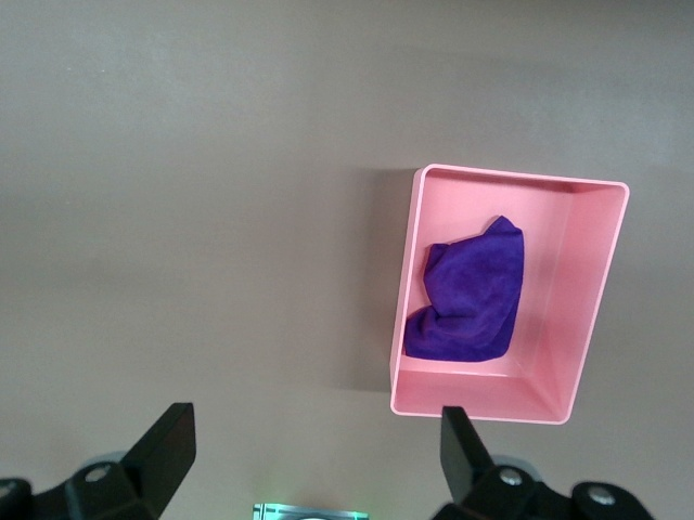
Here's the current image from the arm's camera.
- Say which is more distant from the camera: the surface at x=48, y=424 or the surface at x=333, y=18.
- the surface at x=48, y=424
- Is the surface at x=452, y=255 less than 1000 millimetres away from where the picture was taken?
- yes
- Please estimate how far the surface at x=136, y=217 lies from the surface at x=452, y=255.
- 434 millimetres
- How far does the surface at x=372, y=243 sit from the surface at x=586, y=119?
- 325 millimetres
- Please tell me the depth of the surface at x=586, y=119 as seen from the camera.
- 548 millimetres
- How far into the scene is the surface at x=136, y=217, counting from the camera?
- 569 millimetres
- Give me the range from the camera to the surface at x=117, y=130.
- 540 millimetres
